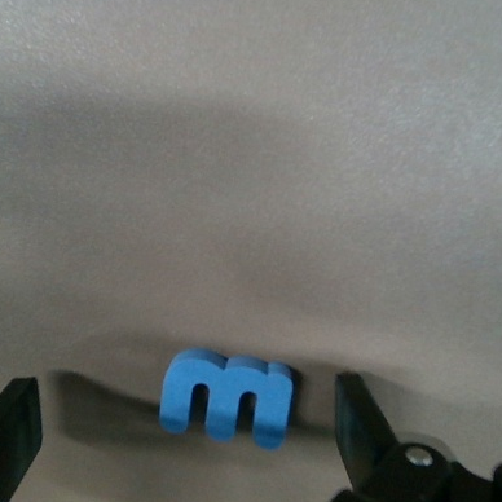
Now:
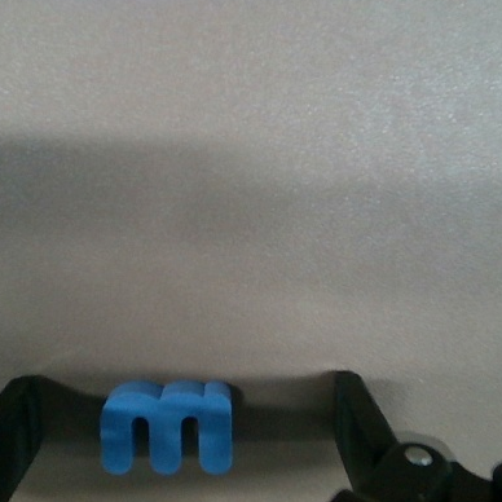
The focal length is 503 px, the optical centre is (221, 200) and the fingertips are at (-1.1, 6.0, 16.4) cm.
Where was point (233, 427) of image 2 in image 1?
[289, 408]
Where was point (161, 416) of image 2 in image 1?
[222, 387]
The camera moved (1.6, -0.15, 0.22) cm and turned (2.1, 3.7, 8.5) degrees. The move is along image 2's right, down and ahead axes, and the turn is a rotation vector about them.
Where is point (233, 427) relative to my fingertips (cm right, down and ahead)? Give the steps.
Same point in image 1: (289, 408)
Lens distortion: small
Corrected for the turn = (289, 408) rotated by (-2.1, -3.7, -8.5) degrees = (289, 418)
Parallax in x = 289 - 233 = 56 px
Pixels from centre = 289 - 221 = 68 px
Depth = (focal length * move right - pixels from centre * move ahead) / parallax = (503 * 1.6 - 68 * 0.22) / 56 = (804.8 - 14.96) / 56 = 789.84 / 56 = 14.1 cm
Right of the camera = (x - centre x) * depth / focal length = (233 - 221) * 14.1 / 503 = 0.3 cm
Down from the camera = (y - centre y) * depth / focal length = (427 - 200) * 14.1 / 503 = 6.4 cm
Offset = (right, down, depth) - fingertips = (0.3, 6.4, 14.1) - (-1.1, 6.0, 16.4) = (1.4, 0.4, -2.3) cm
Would closing now pinch that exact spot? yes
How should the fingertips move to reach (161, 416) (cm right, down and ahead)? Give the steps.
Same point in image 1: (222, 387)
Lens distortion: small
Corrected for the turn = (222, 387) rotated by (-2.1, -3.7, -8.5) degrees = (219, 408)
Parallax in x = 219 - 161 = 58 px
Pixels from centre = 219 - 221 = -2 px
Depth = (focal length * move right - pixels from centre * move ahead) / parallax = (503 * 1.6 - (-2) * 0.22) / 58 = (804.8 - (-0.44)) / 58 = 805.24 / 58 = 13.9 cm
Right of the camera = (x - centre x) * depth / focal length = (161 - 221) * 13.9 / 503 = -1.7 cm
Down from the camera = (y - centre y) * depth / focal length = (416 - 200) * 13.9 / 503 = 6.0 cm
Offset = (right, down, depth) - fingertips = (-1.7, 6.0, 13.9) - (-1.1, 6.0, 16.4) = (-0.6, 0.0, -2.5) cm
Would closing now pinch that exact spot? yes
